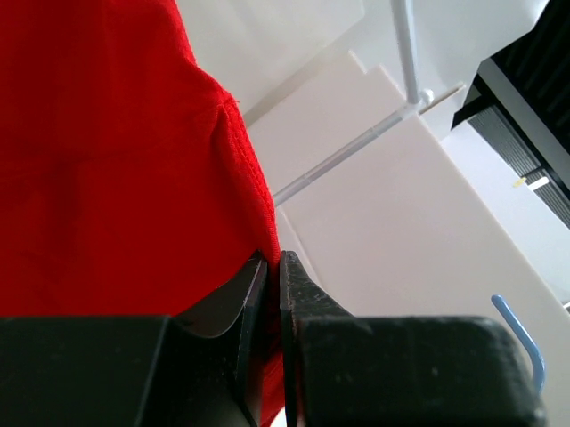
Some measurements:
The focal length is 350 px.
Question: Estimate the camera's range to point <152, 220>. [centimeters] Answer in JSON.
Answer: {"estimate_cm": 15.4}

Question: which is nearer, point <554, 155> or point <339, 100>
Answer in JSON.
Answer: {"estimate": "point <339, 100>"}

Question: If you stretched a string from point <554, 155> straight to point <339, 100>, how long would it be? [centimeters] Answer in JSON.
Answer: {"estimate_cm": 348.1}

Question: More than 500 cm between the camera and point <540, 51>? Answer in JSON.
Answer: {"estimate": false}

Question: depth check: point <439, 234> vs point <217, 245>, which is farther
Answer in JSON.
Answer: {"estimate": "point <439, 234>"}

Question: For this image, is point <55, 188> less than 40 cm away from the camera? Answer in JSON.
Answer: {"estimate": true}

